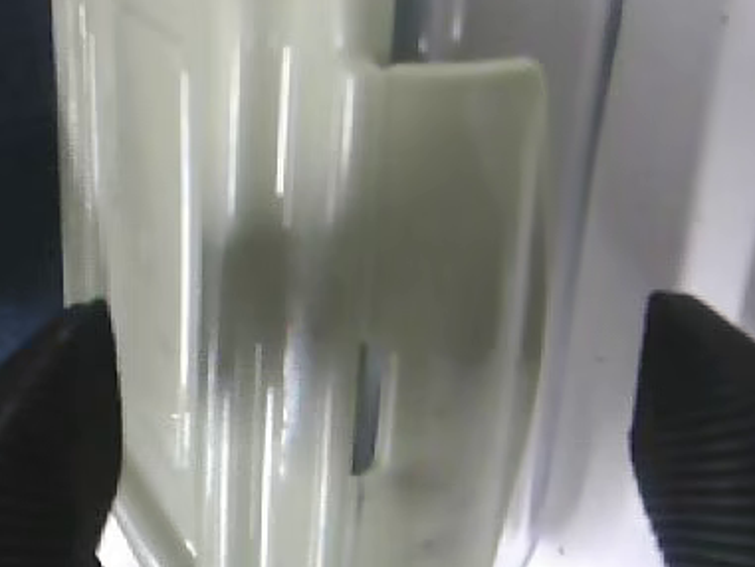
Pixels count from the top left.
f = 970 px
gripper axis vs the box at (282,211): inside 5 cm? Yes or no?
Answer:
yes
